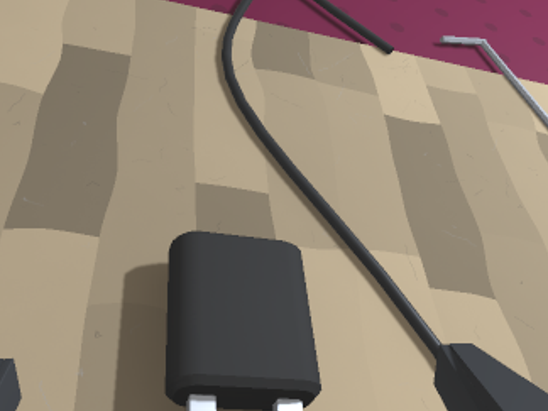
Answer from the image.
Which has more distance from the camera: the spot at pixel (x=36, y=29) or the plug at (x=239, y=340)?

spot at pixel (x=36, y=29)

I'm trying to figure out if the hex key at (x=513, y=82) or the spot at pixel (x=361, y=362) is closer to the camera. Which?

spot at pixel (x=361, y=362)

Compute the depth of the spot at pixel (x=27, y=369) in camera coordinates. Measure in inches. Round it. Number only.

5

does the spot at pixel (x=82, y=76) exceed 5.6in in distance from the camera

yes

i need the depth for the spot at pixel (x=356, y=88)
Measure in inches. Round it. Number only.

10

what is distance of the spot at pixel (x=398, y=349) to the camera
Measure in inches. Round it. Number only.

7

